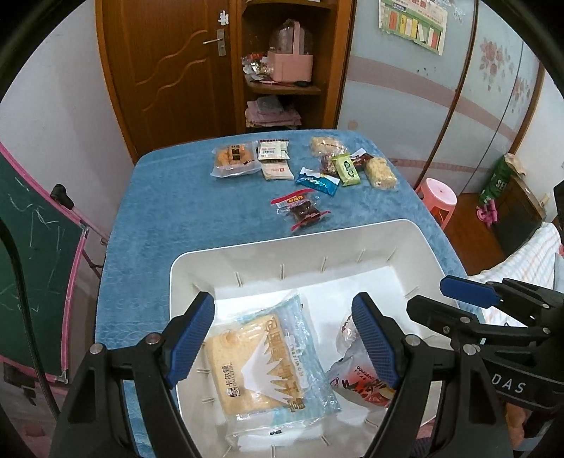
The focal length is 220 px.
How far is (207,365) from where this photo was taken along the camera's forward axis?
215 millimetres

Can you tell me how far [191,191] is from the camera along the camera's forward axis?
400 millimetres

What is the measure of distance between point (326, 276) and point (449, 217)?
4.155 ft

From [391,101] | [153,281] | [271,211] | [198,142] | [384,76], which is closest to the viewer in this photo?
[153,281]

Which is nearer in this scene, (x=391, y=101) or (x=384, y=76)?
(x=384, y=76)

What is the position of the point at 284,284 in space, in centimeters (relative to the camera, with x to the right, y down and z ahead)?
(0.6, 6.3, 29.4)

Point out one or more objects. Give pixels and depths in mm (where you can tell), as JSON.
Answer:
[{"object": "red-edged dark snack", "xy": [301, 210], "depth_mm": 357}, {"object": "clear-wrapped bread pack", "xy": [267, 366]}, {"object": "green chalkboard", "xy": [24, 253]}, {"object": "white bin", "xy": [197, 260], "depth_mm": 234}, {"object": "blue table cloth", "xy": [169, 211], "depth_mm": 368}, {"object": "pink stool", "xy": [440, 197], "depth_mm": 996}]

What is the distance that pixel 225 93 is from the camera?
3.754 ft

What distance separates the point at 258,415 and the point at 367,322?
0.20m

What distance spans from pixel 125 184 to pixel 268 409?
5.340 feet

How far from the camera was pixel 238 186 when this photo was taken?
0.41 meters

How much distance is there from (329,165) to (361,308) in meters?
0.38

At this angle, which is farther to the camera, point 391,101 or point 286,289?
point 391,101

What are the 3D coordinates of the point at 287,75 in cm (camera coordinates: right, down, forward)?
(3.2, -71.5, 75.5)

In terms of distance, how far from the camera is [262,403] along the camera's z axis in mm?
173

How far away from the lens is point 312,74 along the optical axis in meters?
0.77

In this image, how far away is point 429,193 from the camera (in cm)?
103.0

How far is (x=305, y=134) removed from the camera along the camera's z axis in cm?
54.7
